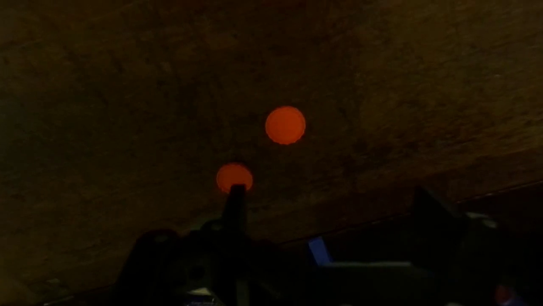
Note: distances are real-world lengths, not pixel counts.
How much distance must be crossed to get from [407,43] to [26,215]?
0.365 meters

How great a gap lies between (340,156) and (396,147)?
0.046m

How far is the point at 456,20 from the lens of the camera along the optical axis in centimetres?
20.6

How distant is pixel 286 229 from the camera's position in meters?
0.307

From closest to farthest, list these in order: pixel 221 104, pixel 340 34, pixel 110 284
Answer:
pixel 340 34, pixel 221 104, pixel 110 284

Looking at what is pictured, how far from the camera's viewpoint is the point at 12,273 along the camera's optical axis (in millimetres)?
344

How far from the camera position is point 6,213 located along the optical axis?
0.296 meters

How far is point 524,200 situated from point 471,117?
0.352ft

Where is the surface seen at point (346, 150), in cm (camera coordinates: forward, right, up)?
(25.9, 6.1, 0.3)

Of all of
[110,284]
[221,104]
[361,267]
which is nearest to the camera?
[361,267]

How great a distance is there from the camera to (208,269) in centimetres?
11.4

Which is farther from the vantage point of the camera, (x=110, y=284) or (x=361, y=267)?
(x=110, y=284)

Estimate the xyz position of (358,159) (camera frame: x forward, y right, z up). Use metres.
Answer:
(0.263, 0.072, -0.004)

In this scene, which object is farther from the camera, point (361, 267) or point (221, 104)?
point (221, 104)

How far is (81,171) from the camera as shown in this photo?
0.270 meters

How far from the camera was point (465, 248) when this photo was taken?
9.6 centimetres

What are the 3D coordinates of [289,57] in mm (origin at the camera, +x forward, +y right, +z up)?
(218, 12, 68)

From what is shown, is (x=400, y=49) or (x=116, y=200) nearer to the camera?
(x=400, y=49)

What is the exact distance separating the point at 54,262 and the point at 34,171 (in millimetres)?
123

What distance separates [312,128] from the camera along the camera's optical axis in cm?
24.8

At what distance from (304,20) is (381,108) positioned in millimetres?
88

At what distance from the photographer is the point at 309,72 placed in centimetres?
22.4

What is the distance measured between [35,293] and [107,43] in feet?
1.067
